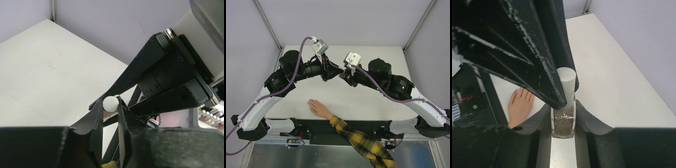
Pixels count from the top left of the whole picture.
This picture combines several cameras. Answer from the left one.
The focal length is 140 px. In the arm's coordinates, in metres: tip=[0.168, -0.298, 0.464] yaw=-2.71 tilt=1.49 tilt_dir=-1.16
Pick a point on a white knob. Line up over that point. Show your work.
White knob: pixel (110, 103)
Spot straight below the gripper: (77, 157)
Gap right in the image ≈ -0.004 m
Gap up in the image ≈ -0.008 m (as if seen from straight overhead; perspective puts the point's pixel above the landing spot)
Image right, in the arm's axes = (cos(yaw), sin(yaw)) = (cos(-2.71), sin(-2.71)) = (-0.908, -0.418)
Image up, in the arm's axes = (-sin(yaw), cos(yaw)) = (0.418, -0.908)
Move = gap right · image right + gap up · image up = -0.004 · (-0.908, -0.418) + (-0.008) · (0.418, -0.908) = (0.000, 0.009) m
Goal = tip + move = (0.168, -0.298) + (0.000, 0.009) = (0.168, -0.289) m
Distance to move = √(0.000² + 0.009²) = 0.009 m
Lined up already (within 0.02 m)? 0.009 < 0.02, so yes
